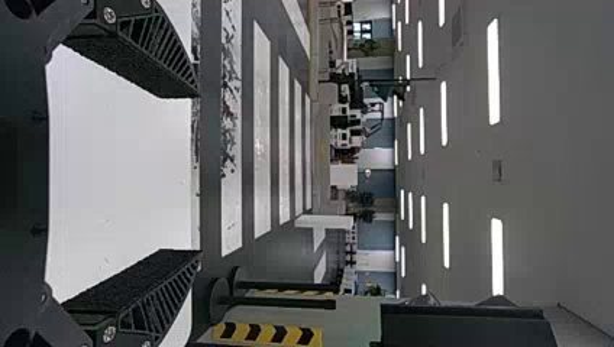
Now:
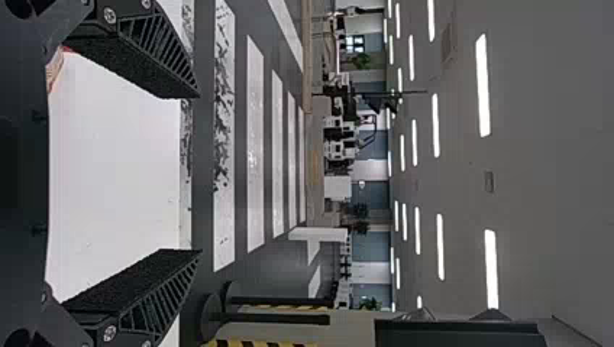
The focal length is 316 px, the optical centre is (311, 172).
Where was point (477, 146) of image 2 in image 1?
[486, 135]
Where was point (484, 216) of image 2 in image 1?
[491, 205]
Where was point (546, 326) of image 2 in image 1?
[551, 314]
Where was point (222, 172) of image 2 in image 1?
[229, 159]
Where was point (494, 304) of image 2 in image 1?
[499, 291]
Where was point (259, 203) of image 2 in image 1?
[266, 190]
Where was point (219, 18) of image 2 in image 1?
[225, 2]
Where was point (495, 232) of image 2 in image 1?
[502, 220]
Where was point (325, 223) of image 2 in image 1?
[330, 211]
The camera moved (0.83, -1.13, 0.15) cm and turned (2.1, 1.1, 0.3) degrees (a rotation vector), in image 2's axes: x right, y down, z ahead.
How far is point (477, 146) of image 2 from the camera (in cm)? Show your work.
Same point in image 1: (486, 135)
Lens distortion: small
Without the rotation = (486, 135) rotated by (-2.1, -1.1, -0.3) degrees = (477, 146)
Parallax in x = 477 − 477 = 0 px, too small to triangulate
Depth by eye ≈ 418.9 cm
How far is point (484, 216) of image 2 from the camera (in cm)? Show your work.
Same point in image 1: (491, 205)
Lens distortion: small
Without the rotation = (491, 205) rotated by (-2.1, -1.1, -0.3) degrees = (484, 215)
Parallax in y = 215 − 216 = -1 px, too small to triangulate
Depth by eye ≈ 396.3 cm
